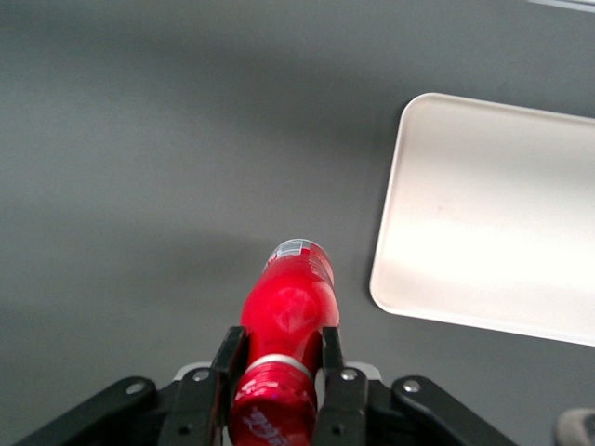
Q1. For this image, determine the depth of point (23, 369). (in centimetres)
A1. Around 46.7 centimetres

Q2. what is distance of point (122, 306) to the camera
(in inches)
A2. Around 18.0 inches

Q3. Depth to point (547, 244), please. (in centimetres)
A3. Around 43.7 centimetres

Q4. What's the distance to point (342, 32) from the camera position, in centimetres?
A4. Around 42.3 centimetres

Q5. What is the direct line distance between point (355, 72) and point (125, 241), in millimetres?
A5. Around 351 millimetres

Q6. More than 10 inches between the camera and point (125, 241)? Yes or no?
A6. Yes

